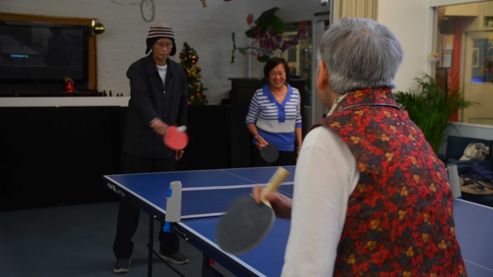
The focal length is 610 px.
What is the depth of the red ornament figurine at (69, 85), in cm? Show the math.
Endpoints: (69, 77), (70, 92)
Real size ~ 19.0 cm
Size in pixels = sqrt((70 - 69)**2 + (92 - 77)**2) = 15 px
Depth = focal length * real size / size in pixels = 610 * 19.0 / 15 = 772.7 cm
